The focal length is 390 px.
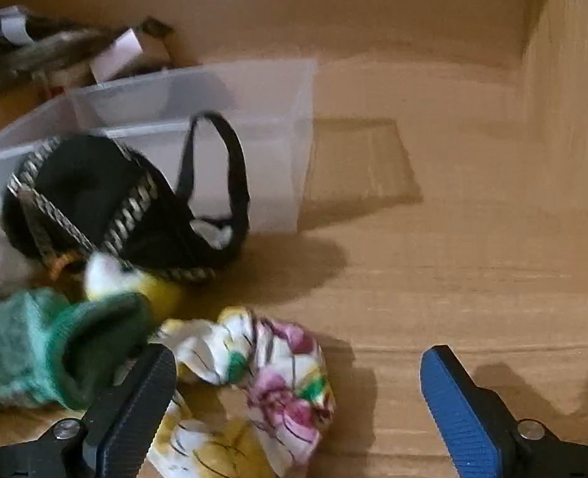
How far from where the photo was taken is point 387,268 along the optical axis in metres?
0.196

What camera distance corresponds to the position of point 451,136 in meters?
0.339

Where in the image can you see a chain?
(137, 203)

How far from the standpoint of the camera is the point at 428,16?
0.364 metres

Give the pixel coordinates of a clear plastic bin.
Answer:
[272,162]

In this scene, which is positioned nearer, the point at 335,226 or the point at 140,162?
the point at 140,162

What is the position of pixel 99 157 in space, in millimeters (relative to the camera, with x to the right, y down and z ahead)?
(-74, -32, 132)

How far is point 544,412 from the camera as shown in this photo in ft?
0.388

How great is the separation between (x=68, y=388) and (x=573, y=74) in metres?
0.406

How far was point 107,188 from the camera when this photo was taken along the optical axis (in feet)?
0.434

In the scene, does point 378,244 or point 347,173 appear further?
point 347,173

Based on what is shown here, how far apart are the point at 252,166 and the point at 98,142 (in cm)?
8.4

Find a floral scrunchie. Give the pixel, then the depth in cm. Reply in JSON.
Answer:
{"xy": [257, 415], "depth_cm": 11.5}

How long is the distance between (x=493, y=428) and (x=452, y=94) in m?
0.429

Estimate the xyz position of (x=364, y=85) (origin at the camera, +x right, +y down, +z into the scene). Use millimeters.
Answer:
(83, -181, 426)

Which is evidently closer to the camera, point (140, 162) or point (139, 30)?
point (140, 162)

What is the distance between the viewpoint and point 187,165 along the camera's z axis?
7.40 inches

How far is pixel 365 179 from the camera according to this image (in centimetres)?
27.7

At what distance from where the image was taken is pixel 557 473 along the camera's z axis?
53 millimetres

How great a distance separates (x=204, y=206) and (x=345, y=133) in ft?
0.599
